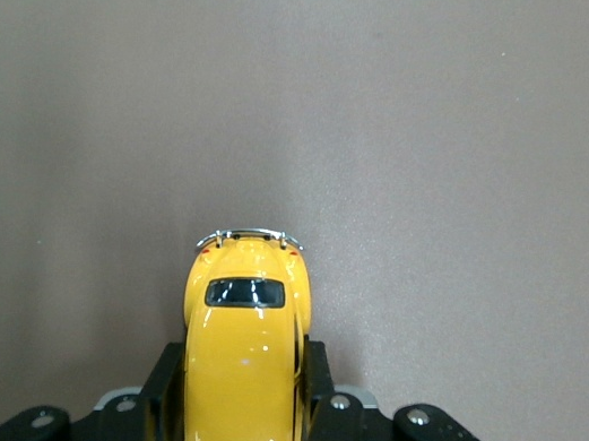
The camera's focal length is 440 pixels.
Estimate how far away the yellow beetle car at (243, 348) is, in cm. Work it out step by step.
Actual size ~ 3.6 cm
Endpoints: (186, 346), (302, 351)
Size in the image = sqrt((302 - 186)**2 + (351 - 346)**2) = 116 px
Depth = focal length * actual size / size in the image = 440 * 3.6 / 116 = 13.7 cm
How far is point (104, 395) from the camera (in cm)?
15.1
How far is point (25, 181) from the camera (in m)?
0.175
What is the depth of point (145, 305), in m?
0.168
